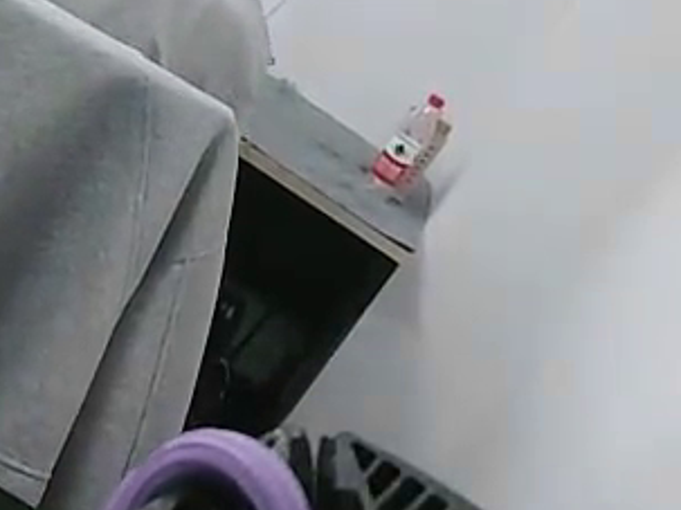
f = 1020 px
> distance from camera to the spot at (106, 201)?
Around 76 cm.
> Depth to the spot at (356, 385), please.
Around 199 cm.
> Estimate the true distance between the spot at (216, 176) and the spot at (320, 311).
Around 116 cm.
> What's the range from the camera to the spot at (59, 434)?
Around 79 cm.
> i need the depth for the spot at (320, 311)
Around 193 cm.
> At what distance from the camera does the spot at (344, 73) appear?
Around 210 cm.
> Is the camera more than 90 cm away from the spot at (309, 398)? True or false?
True.
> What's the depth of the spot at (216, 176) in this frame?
Around 78 cm.
